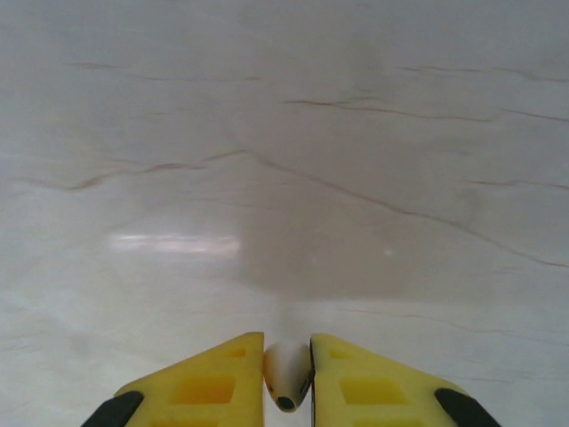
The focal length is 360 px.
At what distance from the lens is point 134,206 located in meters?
0.103

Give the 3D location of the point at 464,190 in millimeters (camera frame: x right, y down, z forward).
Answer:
(45, -6, 91)

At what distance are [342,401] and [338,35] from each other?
74 millimetres

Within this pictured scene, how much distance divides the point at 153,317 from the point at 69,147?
5.8 cm

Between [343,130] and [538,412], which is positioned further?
[538,412]

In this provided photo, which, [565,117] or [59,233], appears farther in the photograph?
[59,233]

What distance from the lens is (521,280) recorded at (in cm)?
9.9

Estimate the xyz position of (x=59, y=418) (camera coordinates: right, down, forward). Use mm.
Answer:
(-91, 83, 144)

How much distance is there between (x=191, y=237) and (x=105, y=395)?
3.18 inches

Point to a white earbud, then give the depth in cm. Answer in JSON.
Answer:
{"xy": [286, 380], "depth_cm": 8.2}

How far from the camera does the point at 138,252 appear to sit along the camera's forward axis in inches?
4.27

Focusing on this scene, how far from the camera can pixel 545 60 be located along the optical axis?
0.257ft

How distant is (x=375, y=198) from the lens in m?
0.094

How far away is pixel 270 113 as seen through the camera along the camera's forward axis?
89mm

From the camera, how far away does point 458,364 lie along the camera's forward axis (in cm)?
11.2

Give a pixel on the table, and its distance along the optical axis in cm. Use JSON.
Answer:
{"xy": [286, 132], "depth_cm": 9.0}

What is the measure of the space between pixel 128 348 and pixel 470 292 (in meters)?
0.112

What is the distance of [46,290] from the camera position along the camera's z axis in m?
0.118
